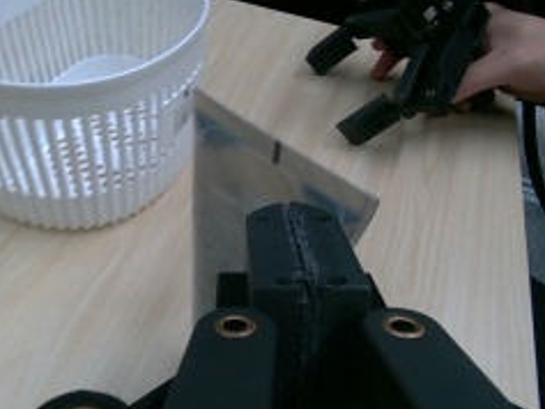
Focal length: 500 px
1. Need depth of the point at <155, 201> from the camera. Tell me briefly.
It's roughly 0.305 m from the lens.
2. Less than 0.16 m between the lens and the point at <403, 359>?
Yep
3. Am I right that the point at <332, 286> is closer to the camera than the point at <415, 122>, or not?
Yep
